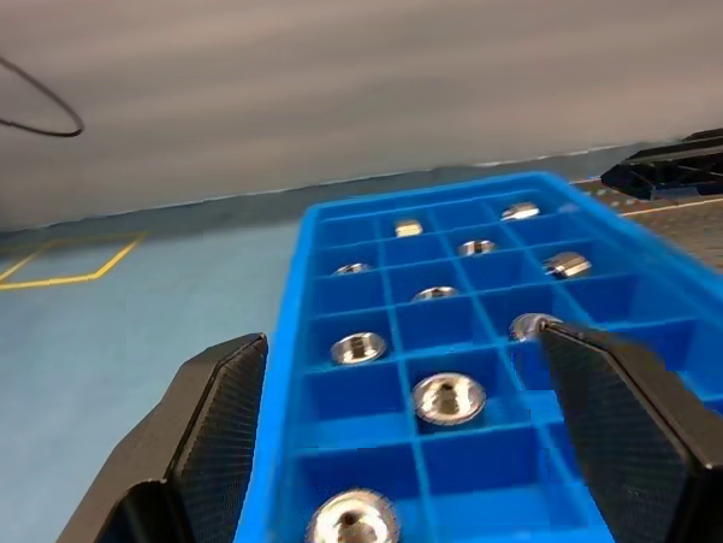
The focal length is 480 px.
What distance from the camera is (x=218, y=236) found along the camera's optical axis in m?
0.576

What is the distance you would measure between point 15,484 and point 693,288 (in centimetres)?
37.6

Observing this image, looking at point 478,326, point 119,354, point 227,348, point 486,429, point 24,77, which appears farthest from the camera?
point 24,77

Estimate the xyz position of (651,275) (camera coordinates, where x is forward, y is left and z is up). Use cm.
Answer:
(27.1, -16.6, -0.2)

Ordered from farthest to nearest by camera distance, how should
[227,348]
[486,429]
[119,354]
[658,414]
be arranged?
[119,354] → [486,429] → [227,348] → [658,414]

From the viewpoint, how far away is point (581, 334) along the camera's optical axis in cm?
9.1

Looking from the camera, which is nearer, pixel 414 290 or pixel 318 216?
pixel 414 290

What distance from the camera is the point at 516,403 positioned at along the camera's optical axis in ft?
0.708

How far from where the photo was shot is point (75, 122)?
2.171 ft

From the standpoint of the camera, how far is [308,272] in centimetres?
31.3

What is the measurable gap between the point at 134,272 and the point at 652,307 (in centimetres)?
47.7

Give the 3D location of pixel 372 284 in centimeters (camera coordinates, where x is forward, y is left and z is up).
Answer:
(32.6, -0.8, -0.9)

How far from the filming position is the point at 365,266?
0.369 metres

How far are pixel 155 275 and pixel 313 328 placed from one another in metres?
0.285

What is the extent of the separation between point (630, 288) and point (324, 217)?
248mm

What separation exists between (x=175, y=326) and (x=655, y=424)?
1.252 feet

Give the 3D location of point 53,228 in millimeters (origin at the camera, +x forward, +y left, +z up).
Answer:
(695, 455, 64)

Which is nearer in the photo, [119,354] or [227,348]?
[227,348]

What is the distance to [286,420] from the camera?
190 millimetres

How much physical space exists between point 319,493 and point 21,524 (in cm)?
16.0

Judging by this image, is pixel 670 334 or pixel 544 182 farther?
pixel 544 182

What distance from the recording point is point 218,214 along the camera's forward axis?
0.645m

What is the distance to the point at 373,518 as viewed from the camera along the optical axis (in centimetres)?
17.5
